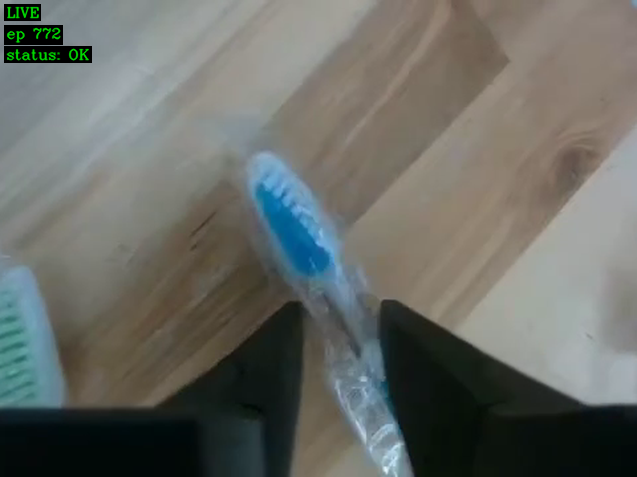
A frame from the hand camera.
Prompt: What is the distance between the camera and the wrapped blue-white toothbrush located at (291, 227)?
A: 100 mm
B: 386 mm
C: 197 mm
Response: A: 100 mm

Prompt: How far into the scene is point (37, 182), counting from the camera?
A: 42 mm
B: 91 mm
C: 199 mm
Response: B: 91 mm

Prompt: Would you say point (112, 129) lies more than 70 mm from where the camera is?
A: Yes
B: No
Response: A: Yes

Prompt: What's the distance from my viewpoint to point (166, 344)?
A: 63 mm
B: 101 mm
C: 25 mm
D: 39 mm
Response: B: 101 mm

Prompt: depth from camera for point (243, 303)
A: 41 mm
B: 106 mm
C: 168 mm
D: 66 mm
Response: B: 106 mm

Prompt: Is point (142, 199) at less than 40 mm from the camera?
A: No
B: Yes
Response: A: No

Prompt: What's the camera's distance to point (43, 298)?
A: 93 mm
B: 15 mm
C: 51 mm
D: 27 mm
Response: A: 93 mm

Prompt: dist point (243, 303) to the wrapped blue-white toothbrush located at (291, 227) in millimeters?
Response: 23 mm

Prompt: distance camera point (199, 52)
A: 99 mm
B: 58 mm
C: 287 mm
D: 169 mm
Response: A: 99 mm

